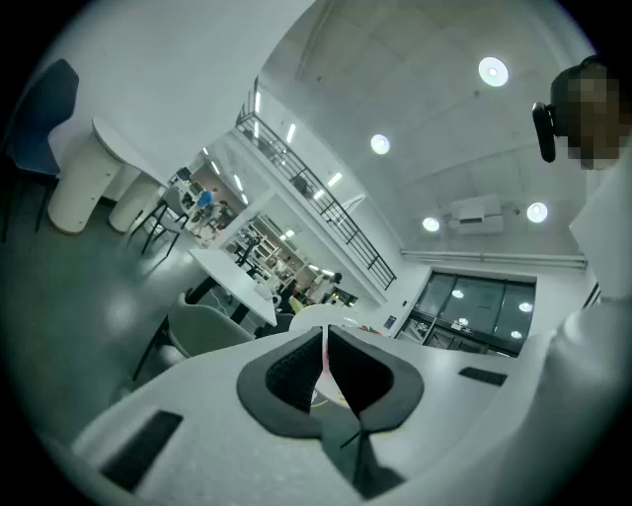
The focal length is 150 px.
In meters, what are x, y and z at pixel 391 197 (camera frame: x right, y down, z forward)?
(2.816, -2.183, 5.364)

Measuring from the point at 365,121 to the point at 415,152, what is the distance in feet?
5.855

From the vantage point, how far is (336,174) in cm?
587.0

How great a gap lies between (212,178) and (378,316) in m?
8.997

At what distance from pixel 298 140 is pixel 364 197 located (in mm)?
3745

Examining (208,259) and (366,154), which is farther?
(366,154)

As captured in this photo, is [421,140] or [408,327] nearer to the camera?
[421,140]

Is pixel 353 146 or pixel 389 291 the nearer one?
pixel 353 146

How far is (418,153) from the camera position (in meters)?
3.497

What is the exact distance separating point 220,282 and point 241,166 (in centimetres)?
535.6

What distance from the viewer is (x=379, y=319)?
4.923 meters

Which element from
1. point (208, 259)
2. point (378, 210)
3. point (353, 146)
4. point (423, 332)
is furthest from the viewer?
point (378, 210)

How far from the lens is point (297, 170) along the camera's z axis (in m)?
4.409

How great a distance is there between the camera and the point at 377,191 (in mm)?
5326

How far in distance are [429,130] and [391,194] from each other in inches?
105.64

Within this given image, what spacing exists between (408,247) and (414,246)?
0.327m

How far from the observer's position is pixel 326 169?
5999 mm

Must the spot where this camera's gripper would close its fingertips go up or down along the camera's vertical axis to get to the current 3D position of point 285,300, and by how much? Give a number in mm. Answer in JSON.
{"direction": "down", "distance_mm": 1257}

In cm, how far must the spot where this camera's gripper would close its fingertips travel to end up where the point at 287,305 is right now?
407.3

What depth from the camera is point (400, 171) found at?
4.318 meters

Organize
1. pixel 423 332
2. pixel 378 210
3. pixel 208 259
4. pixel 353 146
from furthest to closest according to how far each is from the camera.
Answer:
pixel 378 210, pixel 353 146, pixel 423 332, pixel 208 259

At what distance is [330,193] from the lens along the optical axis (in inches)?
181.47

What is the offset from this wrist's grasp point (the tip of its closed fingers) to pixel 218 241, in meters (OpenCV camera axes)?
(-2.518, -0.322, 3.171)

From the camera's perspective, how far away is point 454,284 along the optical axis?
402.7 cm

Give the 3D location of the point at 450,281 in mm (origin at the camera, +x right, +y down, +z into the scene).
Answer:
(4580, 1009, 4202)

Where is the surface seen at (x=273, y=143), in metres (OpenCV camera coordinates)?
(-1.495, -3.461, 4.019)

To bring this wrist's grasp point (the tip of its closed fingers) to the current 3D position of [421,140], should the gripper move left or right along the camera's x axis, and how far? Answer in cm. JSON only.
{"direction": "right", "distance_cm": 285.2}
